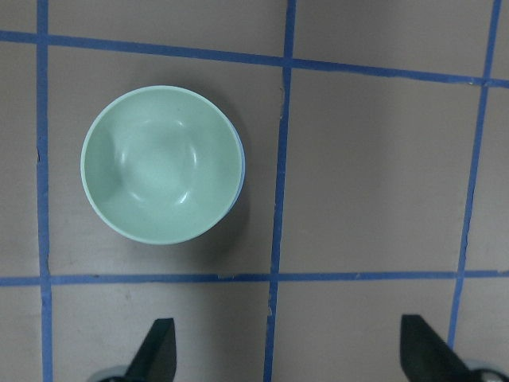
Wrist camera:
Which side would I find the green bowl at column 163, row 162 on relative to my fingers, left or right? Answer in a sentence.

In this image, the green bowl sits on the gripper's left.

wrist view, fingers at the green bowl, up or down? Answer in a sentence.

To point straight at the green bowl, the robot's hand shifts in its camera picture up.

Along the gripper's forward direction, how far do the fingertips have left to the green bowl? Answer in a sentence.

Along the tool axis, the green bowl sits beyond the tool tip by 8.7 inches.

